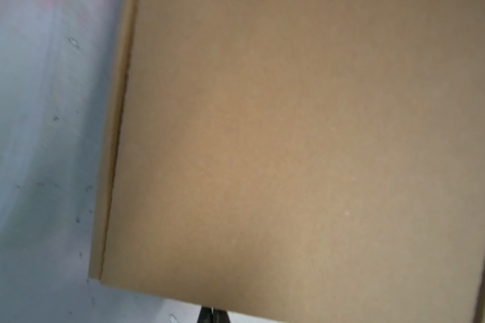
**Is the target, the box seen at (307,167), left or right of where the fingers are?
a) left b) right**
b

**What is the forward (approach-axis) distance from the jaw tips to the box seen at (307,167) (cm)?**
2 cm.

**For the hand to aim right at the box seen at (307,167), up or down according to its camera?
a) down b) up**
b

